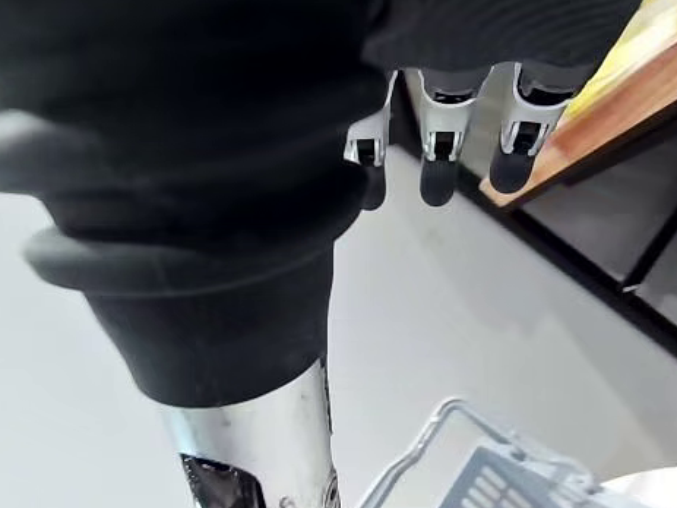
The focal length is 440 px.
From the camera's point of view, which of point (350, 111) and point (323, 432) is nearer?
point (350, 111)

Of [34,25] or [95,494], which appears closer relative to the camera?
[34,25]

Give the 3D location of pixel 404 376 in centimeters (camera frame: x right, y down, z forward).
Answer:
(12.1, 22.7, 79.4)

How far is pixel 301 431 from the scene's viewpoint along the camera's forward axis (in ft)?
0.256

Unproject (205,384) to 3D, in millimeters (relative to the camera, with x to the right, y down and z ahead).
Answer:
(-21, 21, 69)

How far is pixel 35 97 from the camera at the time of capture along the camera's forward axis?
0.051 meters

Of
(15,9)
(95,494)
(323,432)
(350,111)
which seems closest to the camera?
(15,9)

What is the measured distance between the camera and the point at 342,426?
73.9 centimetres

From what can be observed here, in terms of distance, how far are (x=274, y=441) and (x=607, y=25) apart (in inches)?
3.43

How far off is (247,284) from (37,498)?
2.489 ft

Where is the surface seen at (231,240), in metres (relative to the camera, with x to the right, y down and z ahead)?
(-0.014, -0.002, 0.060)

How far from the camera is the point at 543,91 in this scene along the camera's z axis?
5.29 inches

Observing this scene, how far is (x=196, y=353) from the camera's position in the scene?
0.220 feet

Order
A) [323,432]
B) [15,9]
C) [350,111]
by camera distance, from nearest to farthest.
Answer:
[15,9] → [350,111] → [323,432]

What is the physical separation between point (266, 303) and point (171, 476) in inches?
27.53

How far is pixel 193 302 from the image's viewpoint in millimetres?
63

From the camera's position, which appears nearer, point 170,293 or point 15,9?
point 15,9

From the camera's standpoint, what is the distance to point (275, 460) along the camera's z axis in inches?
2.98

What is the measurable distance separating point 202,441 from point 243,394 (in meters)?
0.012

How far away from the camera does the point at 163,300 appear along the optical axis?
63 mm

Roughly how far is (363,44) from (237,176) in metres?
0.023

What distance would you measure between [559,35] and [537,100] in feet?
0.256

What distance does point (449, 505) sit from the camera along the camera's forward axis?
51.6 centimetres
